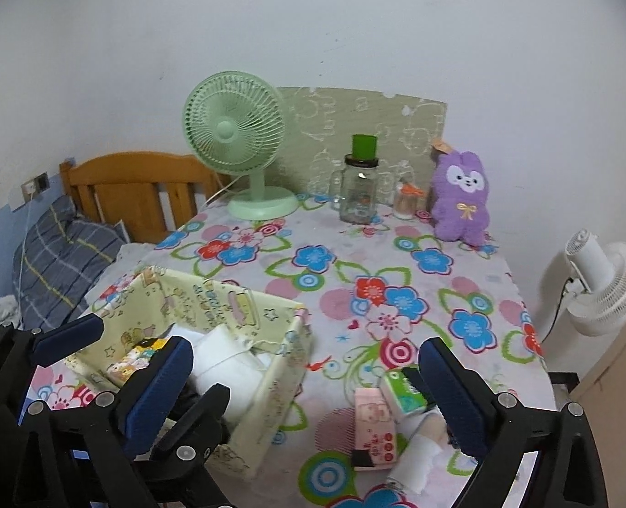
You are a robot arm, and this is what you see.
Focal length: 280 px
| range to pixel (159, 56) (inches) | 24 |
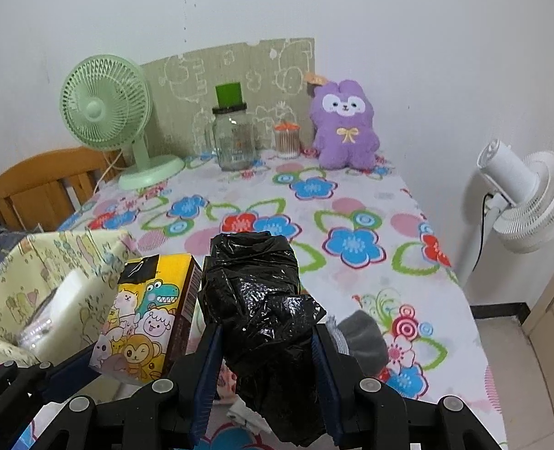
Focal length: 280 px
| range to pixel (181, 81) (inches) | 25 |
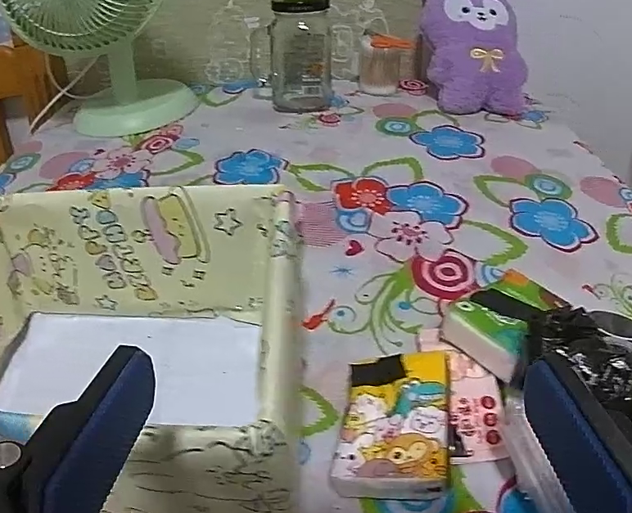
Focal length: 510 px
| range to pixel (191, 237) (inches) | 11 |
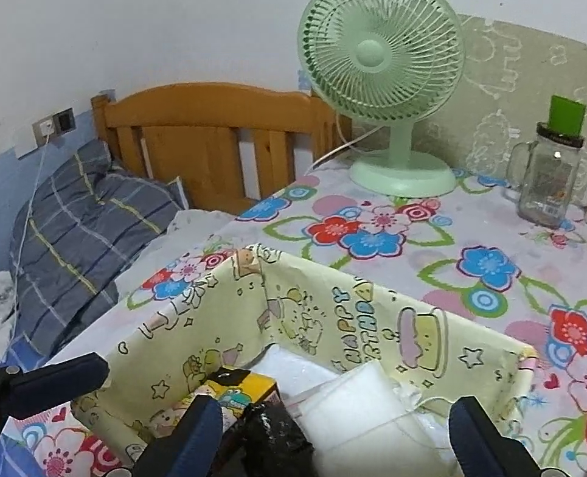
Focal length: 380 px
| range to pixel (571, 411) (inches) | 8 |
